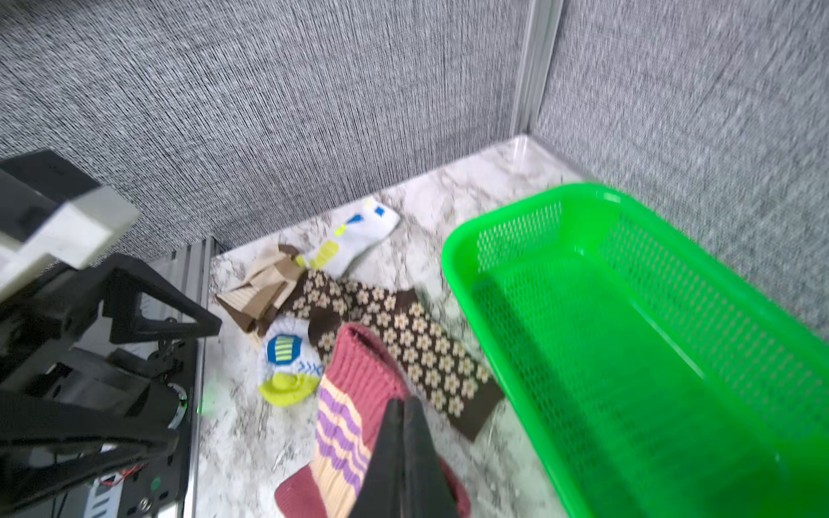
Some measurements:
Tell me if the check sock at (292, 367) is wider than 14cm.
A: Yes
B: No
B: No
how big is the check sock at (292, 367) lengthwise
A: 12.1cm
B: 25.0cm
C: 5.9cm
D: 2.8cm
A: 12.1cm
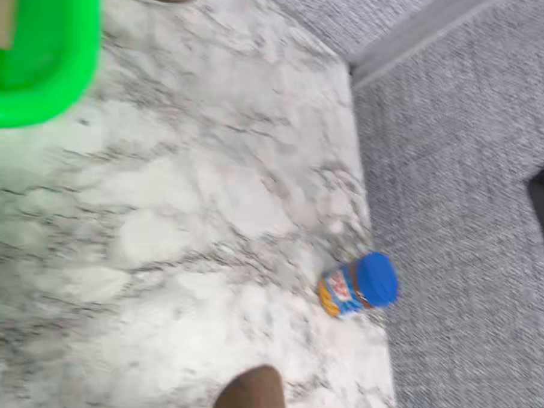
how big is the blue-lidded jar at (358, 285) lengthwise
A: 4.2cm
B: 2.0cm
C: 8.8cm
D: 1.0cm
C: 8.8cm
